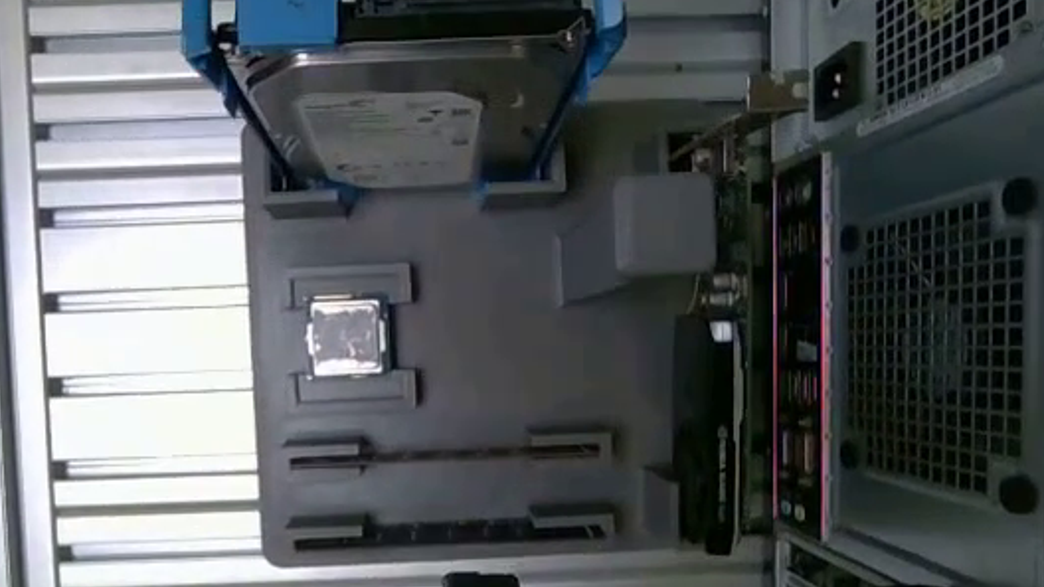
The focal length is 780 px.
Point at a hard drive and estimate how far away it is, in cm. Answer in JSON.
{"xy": [400, 85], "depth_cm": 22.9}
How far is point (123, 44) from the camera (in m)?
0.36
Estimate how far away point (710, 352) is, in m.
0.29
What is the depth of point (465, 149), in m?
0.29
